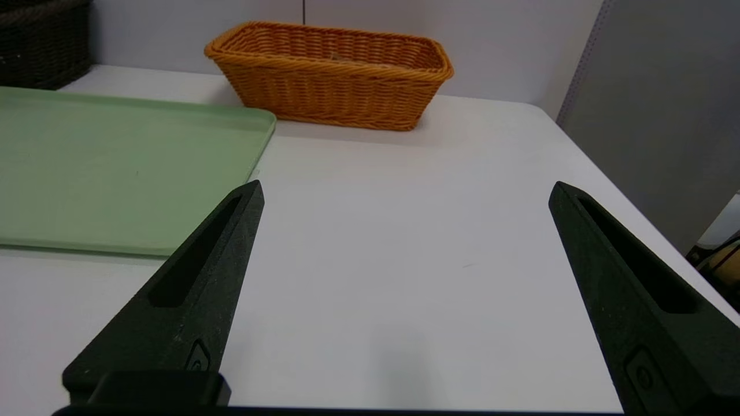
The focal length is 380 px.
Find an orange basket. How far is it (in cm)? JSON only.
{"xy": [330, 77], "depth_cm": 42.9}
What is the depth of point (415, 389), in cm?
21.3
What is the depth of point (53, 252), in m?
0.27
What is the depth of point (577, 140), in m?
0.69
